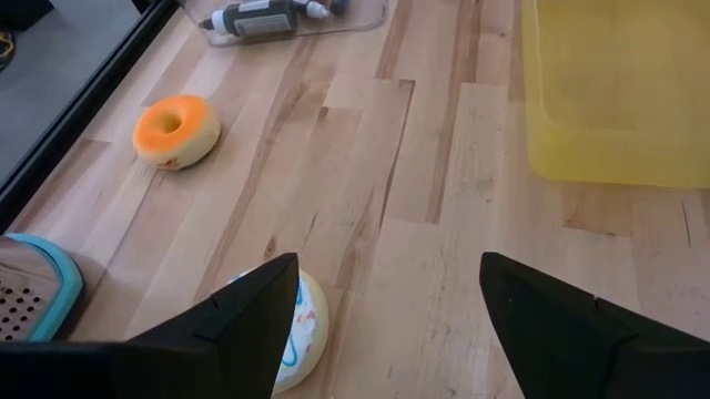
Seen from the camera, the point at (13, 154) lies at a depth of 1.874 m.
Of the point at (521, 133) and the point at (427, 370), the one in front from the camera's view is the point at (427, 370).
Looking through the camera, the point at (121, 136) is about 0.388 m away.
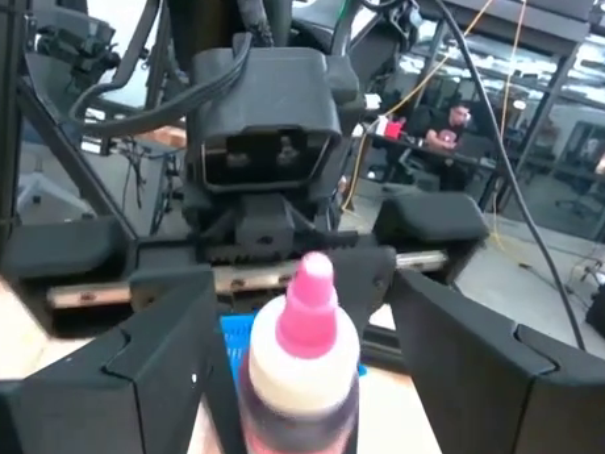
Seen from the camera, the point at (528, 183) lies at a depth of 4.980 m.
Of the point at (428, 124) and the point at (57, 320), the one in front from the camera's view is the point at (57, 320).
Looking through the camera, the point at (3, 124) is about 0.428 m away.
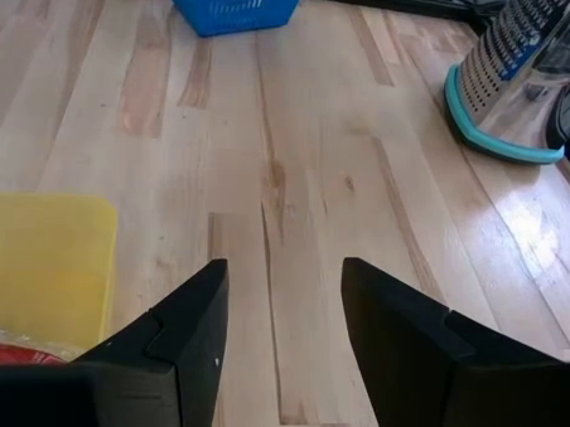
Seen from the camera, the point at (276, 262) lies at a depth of 0.311 m.
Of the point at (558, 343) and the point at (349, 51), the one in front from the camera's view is the point at (558, 343).
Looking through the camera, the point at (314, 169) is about 0.382 m away.
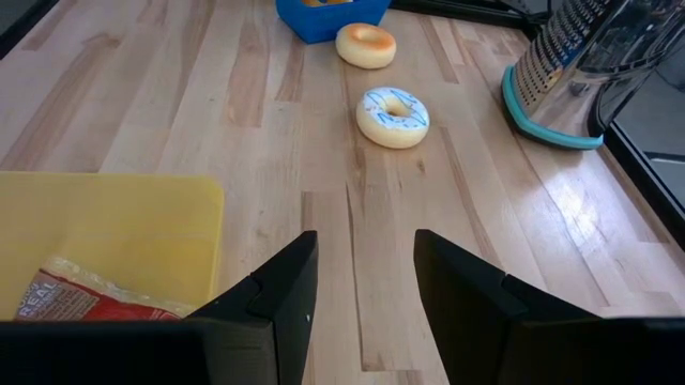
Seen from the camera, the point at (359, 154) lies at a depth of 0.371 m.
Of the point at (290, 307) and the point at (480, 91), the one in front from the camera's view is the point at (290, 307).
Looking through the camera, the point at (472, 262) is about 0.081 m away.
